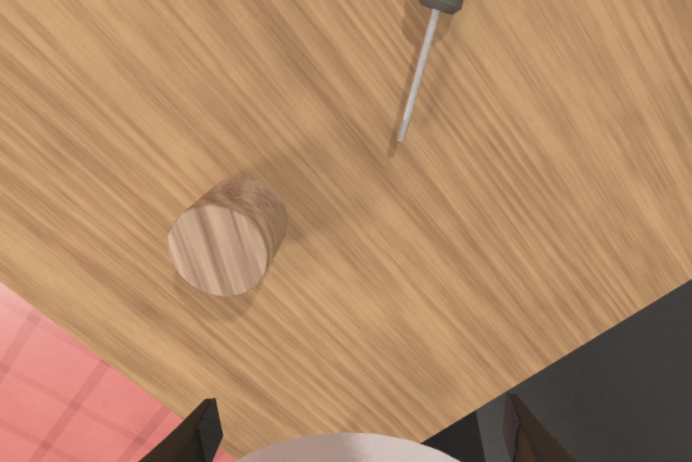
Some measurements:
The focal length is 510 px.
- fingertip offset to the screwdriver: right by 2.9 cm, up by 12.0 cm and forward by 11.8 cm
- the cylinder axial distance ahead of gripper: 9.2 cm
- fingertip aim correction toward the cylinder: left by 6.4 cm and up by 2.8 cm
- sideways move to point (224, 101): left by 7.2 cm
